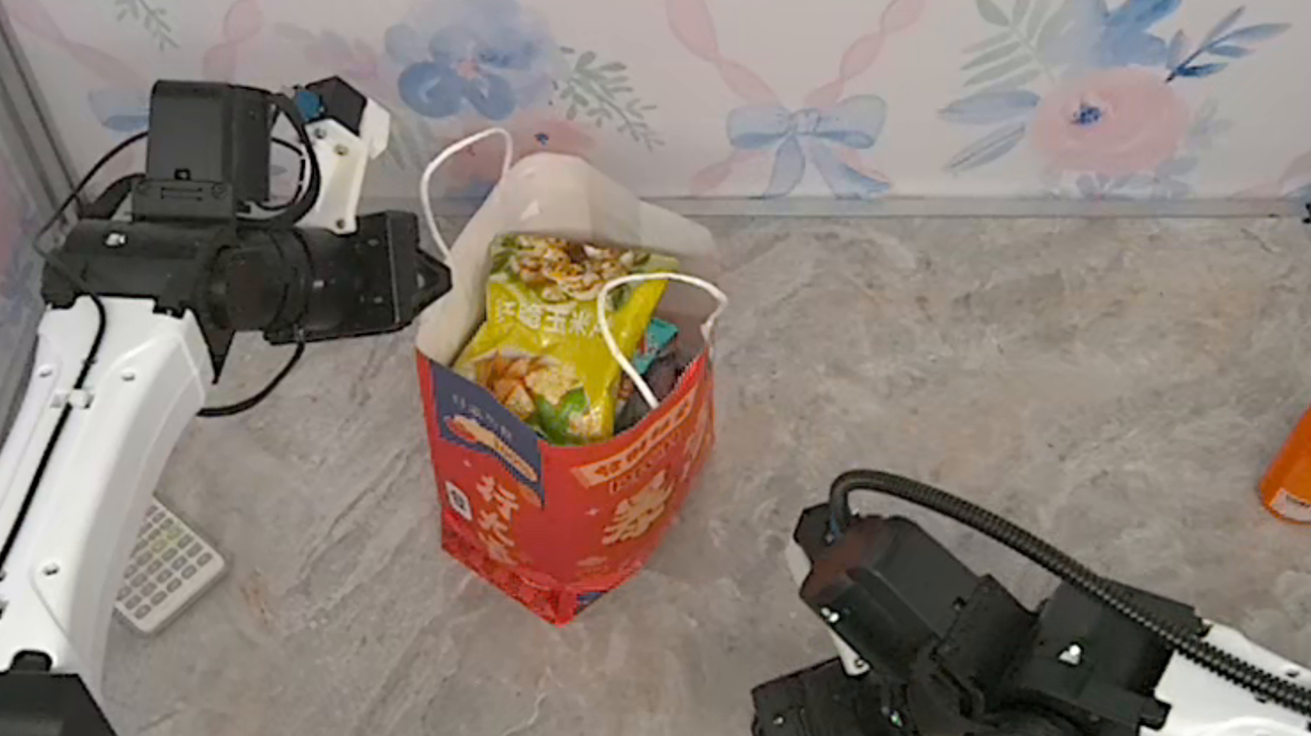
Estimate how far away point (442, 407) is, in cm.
83.6
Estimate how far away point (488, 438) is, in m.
0.827
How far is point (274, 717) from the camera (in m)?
0.921
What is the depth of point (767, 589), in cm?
98.8
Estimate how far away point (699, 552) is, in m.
1.006
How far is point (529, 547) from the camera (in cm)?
90.5
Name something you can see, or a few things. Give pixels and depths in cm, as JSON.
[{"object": "white scientific calculator", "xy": [172, 566], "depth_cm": 97.9}]
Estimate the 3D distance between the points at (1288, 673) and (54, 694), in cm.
46.1
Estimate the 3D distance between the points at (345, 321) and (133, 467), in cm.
22.5
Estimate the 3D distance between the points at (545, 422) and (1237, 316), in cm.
67.8
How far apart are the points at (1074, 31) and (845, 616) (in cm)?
70.0
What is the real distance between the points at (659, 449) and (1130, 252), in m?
0.604
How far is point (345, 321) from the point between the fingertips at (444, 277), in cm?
10.6
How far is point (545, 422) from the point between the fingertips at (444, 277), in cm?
11.2
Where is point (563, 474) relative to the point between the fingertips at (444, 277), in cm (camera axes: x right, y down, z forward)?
7.7, 12.1, -3.3
